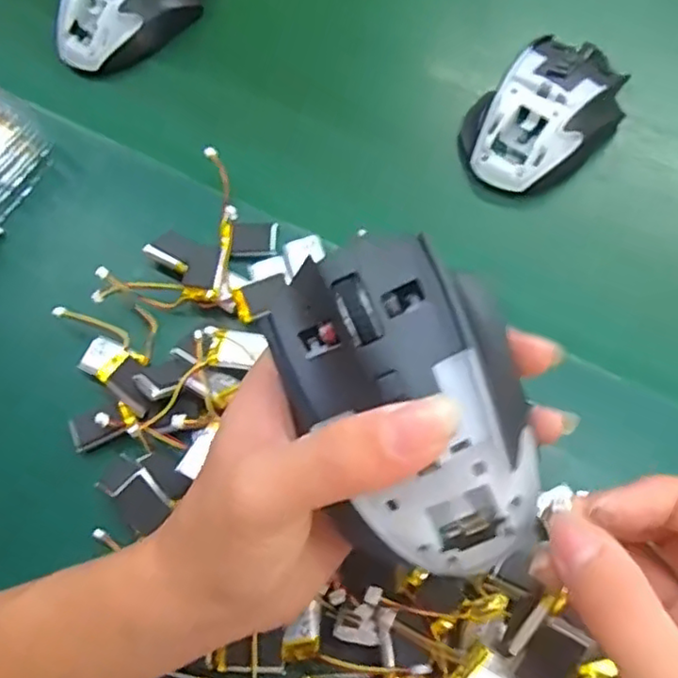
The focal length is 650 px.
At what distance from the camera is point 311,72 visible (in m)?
0.699

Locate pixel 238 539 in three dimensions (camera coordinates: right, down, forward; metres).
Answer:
(-0.028, 0.057, 0.182)

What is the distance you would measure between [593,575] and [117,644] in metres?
0.155

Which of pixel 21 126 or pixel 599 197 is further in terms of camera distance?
pixel 599 197

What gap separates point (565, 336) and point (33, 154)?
2.386ft

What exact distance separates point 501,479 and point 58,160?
0.349 m

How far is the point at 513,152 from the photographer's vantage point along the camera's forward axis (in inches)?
15.62

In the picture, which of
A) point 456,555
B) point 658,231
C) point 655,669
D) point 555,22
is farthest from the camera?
point 658,231

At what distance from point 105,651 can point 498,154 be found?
337 mm

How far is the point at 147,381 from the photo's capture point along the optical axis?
328 mm

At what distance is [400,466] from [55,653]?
0.142 m

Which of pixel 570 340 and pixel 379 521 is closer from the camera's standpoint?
pixel 379 521

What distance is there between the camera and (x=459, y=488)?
19.3 centimetres

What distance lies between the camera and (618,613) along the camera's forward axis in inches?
7.03

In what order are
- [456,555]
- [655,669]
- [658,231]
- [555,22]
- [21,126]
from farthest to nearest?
1. [658,231]
2. [555,22]
3. [21,126]
4. [456,555]
5. [655,669]

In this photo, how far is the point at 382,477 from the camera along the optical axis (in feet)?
0.560

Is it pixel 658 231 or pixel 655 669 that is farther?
pixel 658 231

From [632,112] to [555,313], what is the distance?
27.1cm

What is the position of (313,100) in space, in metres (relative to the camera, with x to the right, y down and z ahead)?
(-0.028, -0.257, 0.712)

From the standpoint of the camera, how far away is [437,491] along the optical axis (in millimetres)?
194

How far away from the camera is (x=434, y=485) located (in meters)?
0.193

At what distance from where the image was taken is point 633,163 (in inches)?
32.66

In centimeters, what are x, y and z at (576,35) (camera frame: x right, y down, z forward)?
(26.1, -33.2, 72.4)
